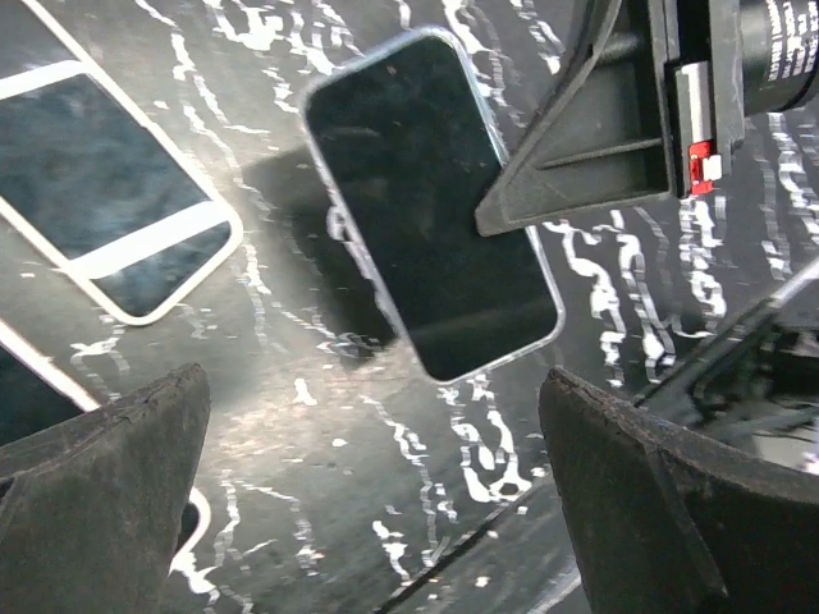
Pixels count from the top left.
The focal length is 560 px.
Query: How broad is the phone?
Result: I'd put it at 63 millimetres.
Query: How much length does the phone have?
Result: Around 145 millimetres, longest side.
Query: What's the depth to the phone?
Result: 239 millimetres or so.
